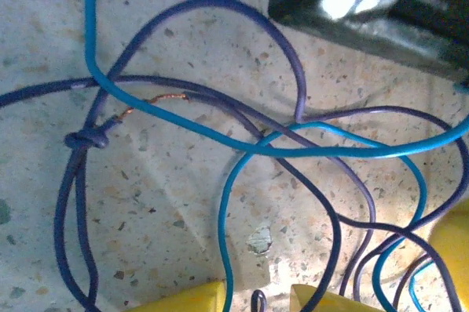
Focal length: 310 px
What's the z-distance of the purple knot near (x=83, y=141) from the camera in cm?
=> About 6.4 cm
Sideways, where's the purple knot near (x=83, y=141) compared to the fingertips in cm?
=> Left by 3.6 cm
How much do I need to move up or down, in my own frame, to center the gripper on the purple knot near (x=83, y=141) in cm?
=> Up by 5.3 cm
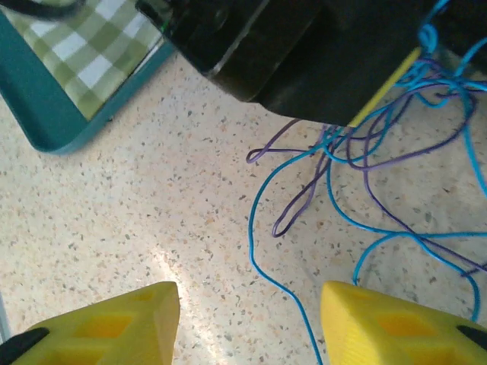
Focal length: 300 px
What's the z-distance of the teal tray near (x=46, y=122) from the camera in cm?
=> About 24.0 cm
Sideways, where's the green checked cloth near (x=84, y=46) compared to the fingertips in cm?
=> Left by 13.4 cm
How much do I need to move up or down, in my own frame, to center the gripper on the teal tray near (x=46, y=122) in cm?
=> Up by 1.2 cm
